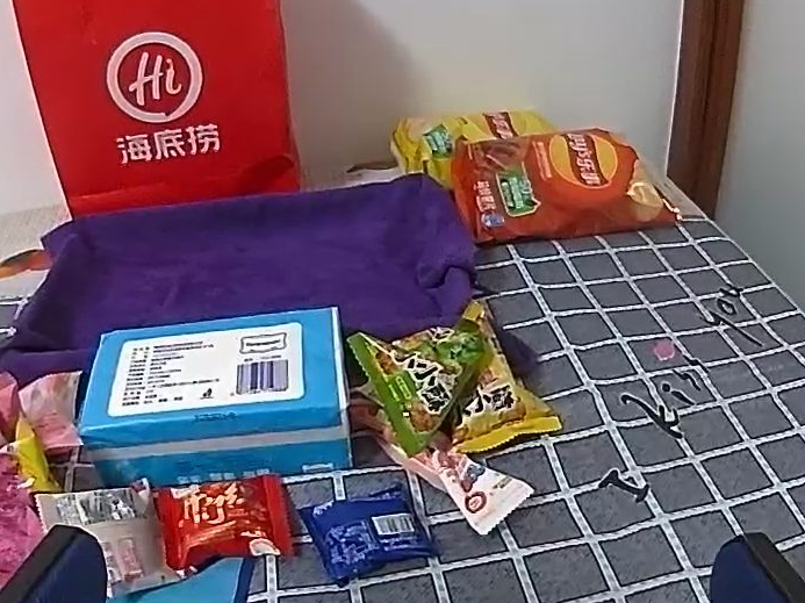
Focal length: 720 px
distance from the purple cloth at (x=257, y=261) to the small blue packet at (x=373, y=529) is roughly 30.0 centimeters
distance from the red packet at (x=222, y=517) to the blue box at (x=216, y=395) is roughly 6.8 centimeters
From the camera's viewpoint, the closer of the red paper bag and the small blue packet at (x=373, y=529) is the small blue packet.
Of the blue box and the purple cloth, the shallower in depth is the blue box.
